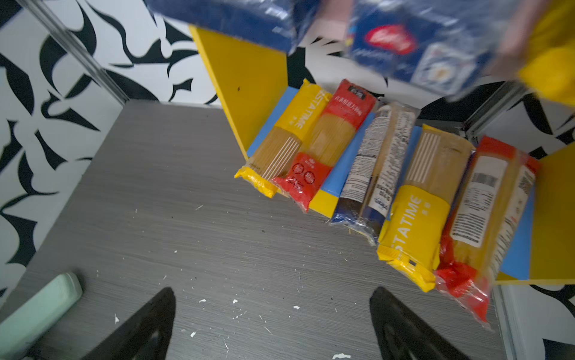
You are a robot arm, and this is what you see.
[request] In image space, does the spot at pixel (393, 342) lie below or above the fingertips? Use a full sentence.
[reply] The spot at pixel (393, 342) appears below the fingertips in the camera image.
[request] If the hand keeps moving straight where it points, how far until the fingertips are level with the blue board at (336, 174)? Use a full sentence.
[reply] The gripper's remaining advance to be level with the blue board at (336, 174) is 28.6cm.
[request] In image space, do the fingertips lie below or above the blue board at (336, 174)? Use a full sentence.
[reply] The fingertips appear below the blue board at (336, 174) in the image.
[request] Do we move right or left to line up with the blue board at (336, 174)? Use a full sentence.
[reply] The blue board at (336, 174) lies to the gripper's right.
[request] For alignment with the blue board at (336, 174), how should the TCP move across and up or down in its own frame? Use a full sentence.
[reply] The sideways and vertical offset from the gripper's axis to the blue board at (336, 174) is 12.0cm to the right and 7.4cm down.
